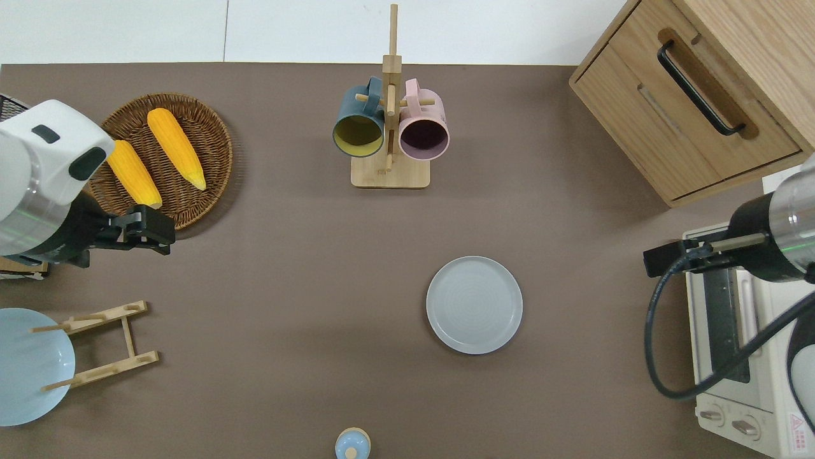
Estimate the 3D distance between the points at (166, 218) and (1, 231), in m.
0.164
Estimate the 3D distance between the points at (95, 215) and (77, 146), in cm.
8.1
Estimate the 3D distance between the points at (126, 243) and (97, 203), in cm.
5.9
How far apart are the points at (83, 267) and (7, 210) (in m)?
0.227
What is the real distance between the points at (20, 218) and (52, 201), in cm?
2.5
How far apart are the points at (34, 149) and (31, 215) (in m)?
0.052
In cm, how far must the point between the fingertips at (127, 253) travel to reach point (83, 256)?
4.3
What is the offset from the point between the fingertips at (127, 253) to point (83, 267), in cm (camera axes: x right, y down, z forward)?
-3.9, 1.5, -1.6
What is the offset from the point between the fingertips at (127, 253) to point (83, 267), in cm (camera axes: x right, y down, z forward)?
-3.9, 1.5, -1.7
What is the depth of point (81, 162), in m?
0.349
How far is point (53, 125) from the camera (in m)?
0.350
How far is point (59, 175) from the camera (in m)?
0.336
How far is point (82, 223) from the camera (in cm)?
38.6
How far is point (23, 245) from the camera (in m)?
0.340
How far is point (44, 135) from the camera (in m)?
0.343
